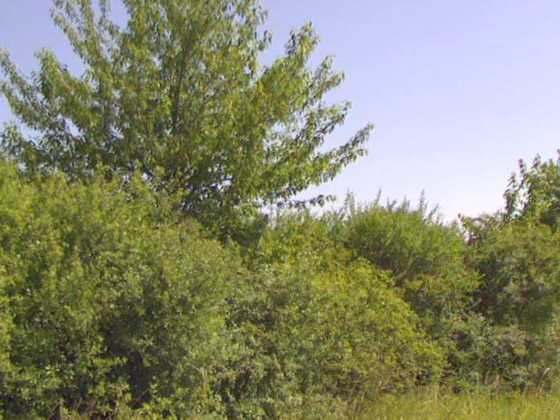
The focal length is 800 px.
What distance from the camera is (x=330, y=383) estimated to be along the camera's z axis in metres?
9.81

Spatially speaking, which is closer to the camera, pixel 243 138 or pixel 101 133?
pixel 101 133

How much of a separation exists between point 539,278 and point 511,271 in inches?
17.3

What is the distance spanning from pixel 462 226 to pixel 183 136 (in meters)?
7.02

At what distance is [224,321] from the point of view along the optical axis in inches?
348

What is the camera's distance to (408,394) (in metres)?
10.3

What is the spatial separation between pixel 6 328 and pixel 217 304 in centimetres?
253

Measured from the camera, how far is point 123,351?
7571 millimetres

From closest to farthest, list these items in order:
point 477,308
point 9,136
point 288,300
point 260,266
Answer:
point 288,300 → point 260,266 → point 9,136 → point 477,308

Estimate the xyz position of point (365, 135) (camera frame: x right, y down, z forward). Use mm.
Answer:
(1196, -1007, 11996)

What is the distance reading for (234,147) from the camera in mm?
10917

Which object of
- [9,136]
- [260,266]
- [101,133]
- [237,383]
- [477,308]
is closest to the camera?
[237,383]

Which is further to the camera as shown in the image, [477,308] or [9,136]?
[477,308]

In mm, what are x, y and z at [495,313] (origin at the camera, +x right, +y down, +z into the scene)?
(3696, 1759, 14427)

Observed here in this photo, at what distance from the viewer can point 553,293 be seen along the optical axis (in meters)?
15.2

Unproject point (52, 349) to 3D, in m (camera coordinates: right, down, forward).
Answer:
(-1.88, 1.11, 6.42)

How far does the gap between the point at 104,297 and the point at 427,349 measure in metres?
5.39

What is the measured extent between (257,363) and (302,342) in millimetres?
738

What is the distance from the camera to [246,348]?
7.95 meters

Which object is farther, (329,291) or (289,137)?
(289,137)

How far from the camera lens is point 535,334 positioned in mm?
13786

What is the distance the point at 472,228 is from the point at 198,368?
9.66 metres

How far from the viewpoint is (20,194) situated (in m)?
7.57
